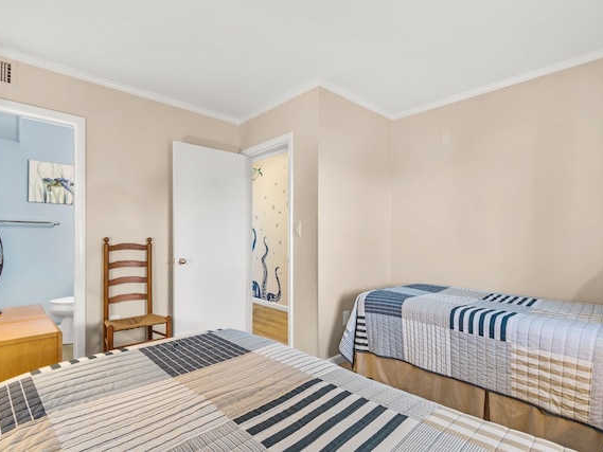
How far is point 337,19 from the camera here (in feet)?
6.26

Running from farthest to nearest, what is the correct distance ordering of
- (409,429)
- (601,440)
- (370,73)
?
1. (370,73)
2. (601,440)
3. (409,429)

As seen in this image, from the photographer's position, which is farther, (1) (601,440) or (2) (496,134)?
(2) (496,134)

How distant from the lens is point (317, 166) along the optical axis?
2662 millimetres

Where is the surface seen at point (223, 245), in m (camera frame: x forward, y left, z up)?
(3.16, 0.78, -0.19)

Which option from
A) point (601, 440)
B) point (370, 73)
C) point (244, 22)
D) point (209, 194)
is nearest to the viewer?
point (601, 440)

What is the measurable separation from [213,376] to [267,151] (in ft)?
8.10

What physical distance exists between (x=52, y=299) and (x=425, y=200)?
4.18 m

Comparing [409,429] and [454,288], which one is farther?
[454,288]

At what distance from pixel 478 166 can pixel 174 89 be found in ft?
8.90

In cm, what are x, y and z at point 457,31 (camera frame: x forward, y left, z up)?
(204, -97, 122)

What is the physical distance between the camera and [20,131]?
3379 mm

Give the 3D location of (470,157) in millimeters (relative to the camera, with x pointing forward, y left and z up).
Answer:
(2892, -1483, 608)

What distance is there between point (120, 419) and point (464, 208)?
9.59 feet

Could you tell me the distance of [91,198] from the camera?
8.12 feet

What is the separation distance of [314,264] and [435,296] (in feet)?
3.11

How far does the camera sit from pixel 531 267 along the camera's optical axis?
2.56 meters

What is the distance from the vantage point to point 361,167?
3.07 metres

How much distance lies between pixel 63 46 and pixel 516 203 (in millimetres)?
3498

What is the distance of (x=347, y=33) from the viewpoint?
204cm

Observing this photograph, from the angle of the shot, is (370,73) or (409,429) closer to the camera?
(409,429)

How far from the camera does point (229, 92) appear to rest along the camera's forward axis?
2.82 meters

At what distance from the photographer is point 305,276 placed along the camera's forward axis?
2.76 m
